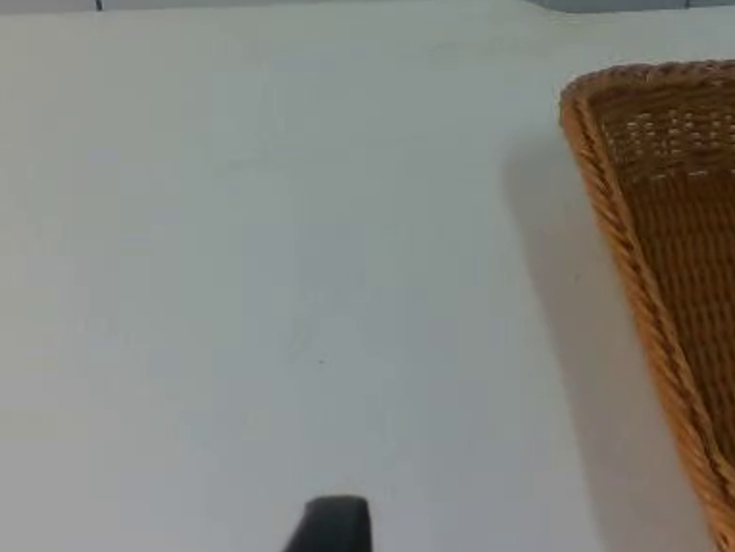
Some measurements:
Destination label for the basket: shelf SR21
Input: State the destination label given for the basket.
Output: The basket should go to shelf SR21.
Input: depth from camera for pixel (403, 522)
(in cm)
Output: 50.0
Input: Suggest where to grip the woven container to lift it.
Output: By its braided rim.
Input: Range to the basket near (628, 264)? (in cm)
Output: 52.6
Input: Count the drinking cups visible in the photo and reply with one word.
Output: Zero
Input: Is pixel (204, 250) nearer the camera than pixel (485, 512), or is it the reverse?
Output: pixel (485, 512)
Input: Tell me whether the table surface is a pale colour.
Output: Yes, it is pale.
